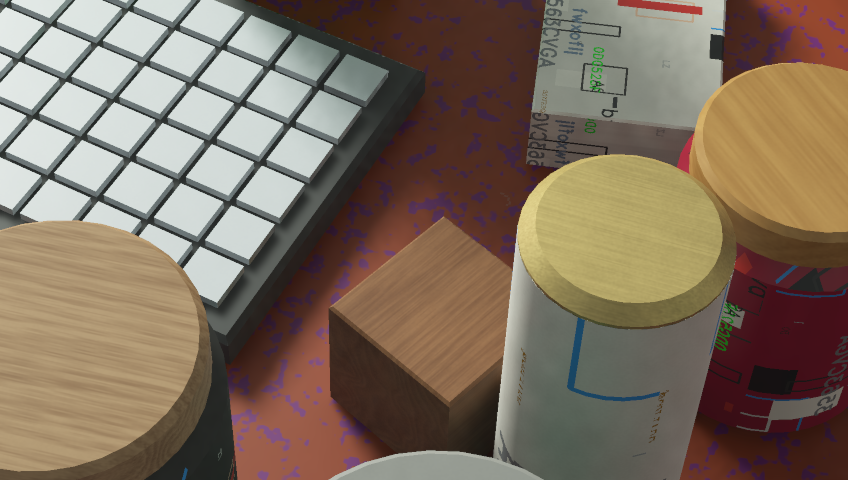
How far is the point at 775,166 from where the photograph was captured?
517 millimetres

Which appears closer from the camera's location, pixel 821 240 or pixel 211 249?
pixel 821 240

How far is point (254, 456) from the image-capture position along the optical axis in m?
0.57

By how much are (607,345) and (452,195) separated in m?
0.19

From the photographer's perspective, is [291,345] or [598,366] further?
[291,345]

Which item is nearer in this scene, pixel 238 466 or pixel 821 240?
pixel 821 240

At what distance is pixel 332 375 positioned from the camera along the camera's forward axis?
572mm

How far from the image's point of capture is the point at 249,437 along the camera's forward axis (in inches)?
22.58

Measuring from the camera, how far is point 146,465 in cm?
40.5

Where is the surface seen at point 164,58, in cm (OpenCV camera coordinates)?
(-8.8, -6.2, 64.5)

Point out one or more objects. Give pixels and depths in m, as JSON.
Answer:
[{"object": "can", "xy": [611, 320], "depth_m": 0.443}]

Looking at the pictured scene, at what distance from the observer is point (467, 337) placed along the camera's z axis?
540mm

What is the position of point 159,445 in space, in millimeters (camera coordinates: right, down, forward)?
(-56, 44, 403)

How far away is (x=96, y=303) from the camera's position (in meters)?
0.42

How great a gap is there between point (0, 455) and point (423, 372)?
163 mm

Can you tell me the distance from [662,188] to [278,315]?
6.96 inches

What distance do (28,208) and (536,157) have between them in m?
0.17

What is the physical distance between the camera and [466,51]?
675 millimetres
